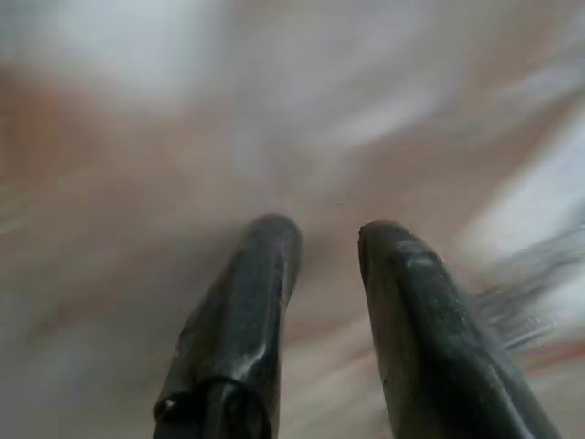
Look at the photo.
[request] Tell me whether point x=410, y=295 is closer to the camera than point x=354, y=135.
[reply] yes
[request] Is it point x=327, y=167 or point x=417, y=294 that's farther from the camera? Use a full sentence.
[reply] Depth comparison of point x=327, y=167 and point x=417, y=294: the farther is point x=327, y=167.
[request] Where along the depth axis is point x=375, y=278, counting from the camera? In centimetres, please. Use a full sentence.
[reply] From where the picture was taken, point x=375, y=278 is about 7.6 centimetres away.
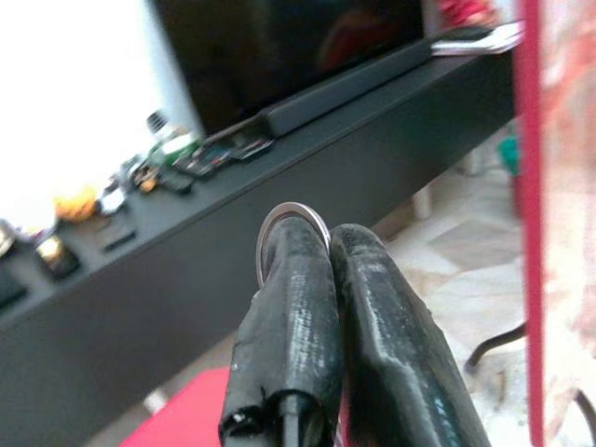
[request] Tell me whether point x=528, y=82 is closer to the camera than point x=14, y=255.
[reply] yes
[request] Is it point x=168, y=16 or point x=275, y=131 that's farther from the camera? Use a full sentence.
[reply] Depth comparison of point x=168, y=16 and point x=275, y=131: the farther is point x=275, y=131.
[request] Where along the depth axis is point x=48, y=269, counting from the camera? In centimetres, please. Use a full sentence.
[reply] From where the picture was taken, point x=48, y=269 is about 75.8 centimetres away.
